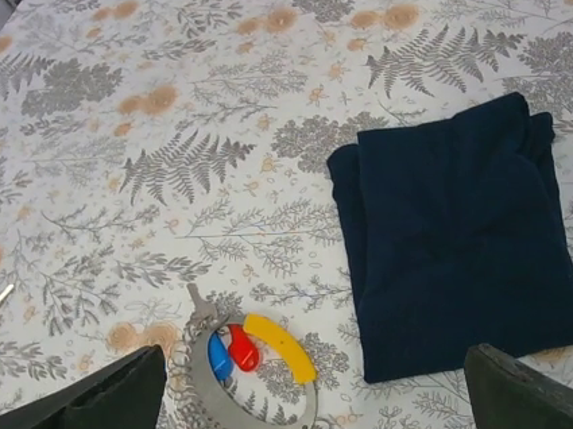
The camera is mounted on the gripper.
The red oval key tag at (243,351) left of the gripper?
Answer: yep
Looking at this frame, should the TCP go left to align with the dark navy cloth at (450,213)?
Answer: nope
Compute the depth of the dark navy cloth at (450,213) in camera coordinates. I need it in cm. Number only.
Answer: 40.8
